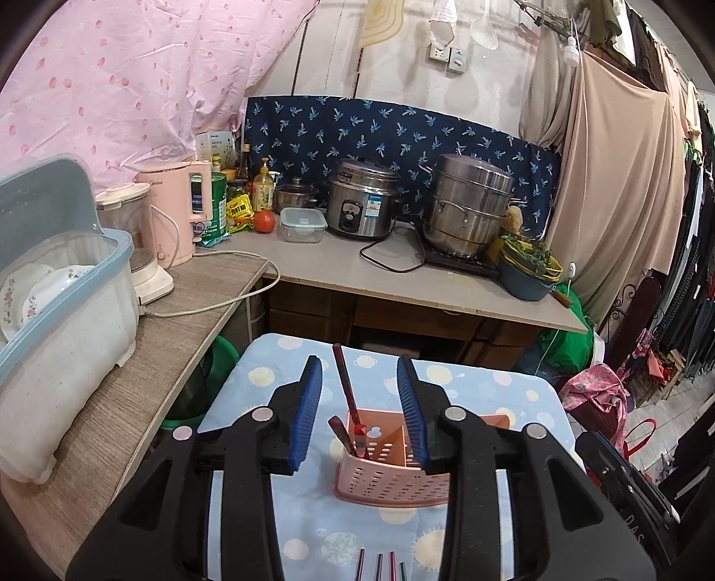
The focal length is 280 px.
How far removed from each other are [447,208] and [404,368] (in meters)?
0.79

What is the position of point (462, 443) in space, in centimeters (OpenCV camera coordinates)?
(2.9, 4.2, 6.4)

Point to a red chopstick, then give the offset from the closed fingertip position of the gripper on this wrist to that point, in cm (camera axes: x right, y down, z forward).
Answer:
(349, 393), offset (-0.8, 6.4, 11.7)

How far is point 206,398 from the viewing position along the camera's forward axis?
60.1cm

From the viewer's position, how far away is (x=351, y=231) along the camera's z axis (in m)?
0.91

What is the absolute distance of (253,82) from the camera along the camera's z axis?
2.781ft

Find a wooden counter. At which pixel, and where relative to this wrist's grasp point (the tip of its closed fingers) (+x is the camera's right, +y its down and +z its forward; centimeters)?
(148, 353), offset (-33.6, 6.7, 20.6)

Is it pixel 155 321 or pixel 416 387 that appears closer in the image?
pixel 416 387

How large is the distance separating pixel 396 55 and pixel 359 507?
57.68 inches

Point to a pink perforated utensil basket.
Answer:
(393, 474)

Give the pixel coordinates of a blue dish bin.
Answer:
[58,304]

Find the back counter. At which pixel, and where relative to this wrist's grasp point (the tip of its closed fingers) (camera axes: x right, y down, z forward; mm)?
(402,277), offset (126, -69, 640)

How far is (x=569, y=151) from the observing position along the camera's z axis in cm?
80.7

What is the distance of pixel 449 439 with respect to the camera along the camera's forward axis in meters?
0.07

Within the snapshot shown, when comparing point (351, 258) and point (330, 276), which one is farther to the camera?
point (351, 258)

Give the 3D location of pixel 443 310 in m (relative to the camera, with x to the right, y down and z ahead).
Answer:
(0.255, 0.061, 0.797)

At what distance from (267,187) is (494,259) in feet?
2.89

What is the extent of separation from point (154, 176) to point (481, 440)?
0.68 meters

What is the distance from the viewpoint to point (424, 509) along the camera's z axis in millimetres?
272

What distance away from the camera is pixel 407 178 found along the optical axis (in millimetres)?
1096

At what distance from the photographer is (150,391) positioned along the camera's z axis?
28.4 centimetres

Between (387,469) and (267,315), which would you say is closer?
(387,469)
